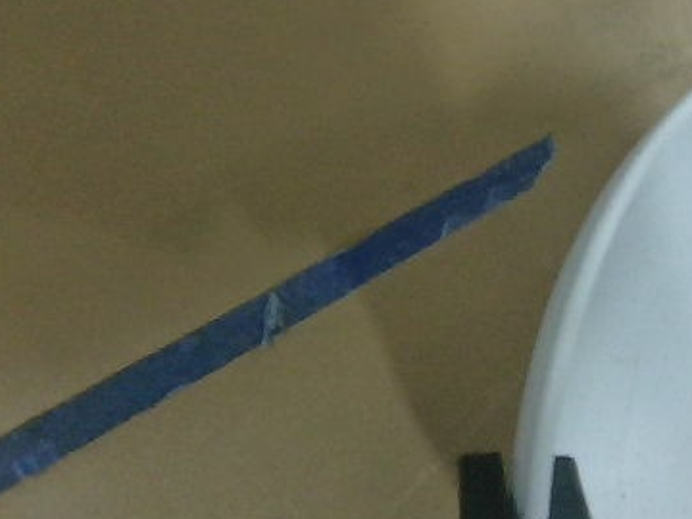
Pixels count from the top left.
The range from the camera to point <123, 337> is 18.3 cm.
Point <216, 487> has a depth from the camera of 19.7 cm.
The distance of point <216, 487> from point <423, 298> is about 6.0 cm.
